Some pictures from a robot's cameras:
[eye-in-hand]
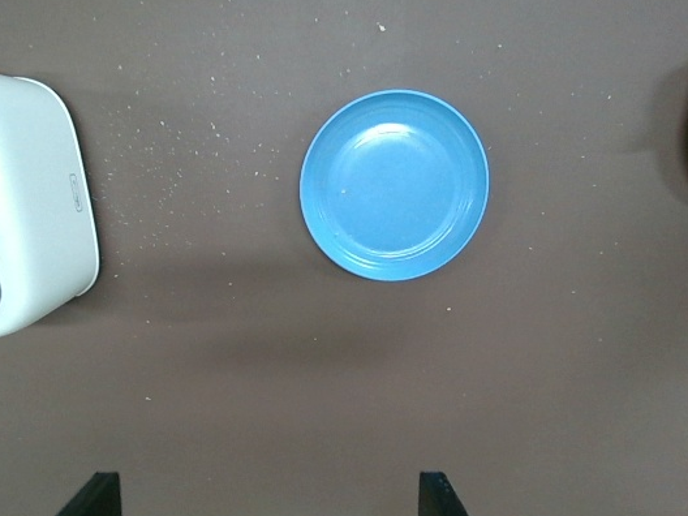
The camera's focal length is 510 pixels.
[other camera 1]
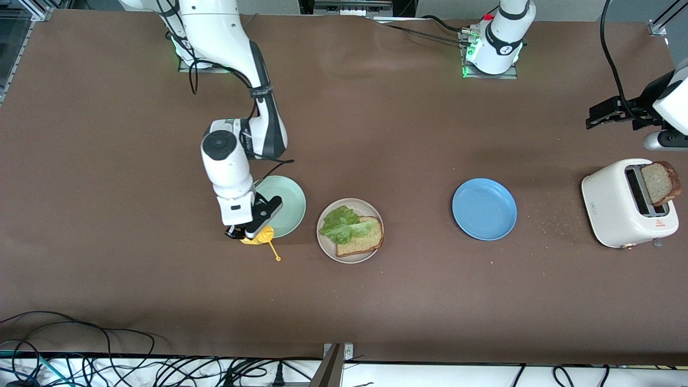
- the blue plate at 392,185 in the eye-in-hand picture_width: 19.8 centimeters
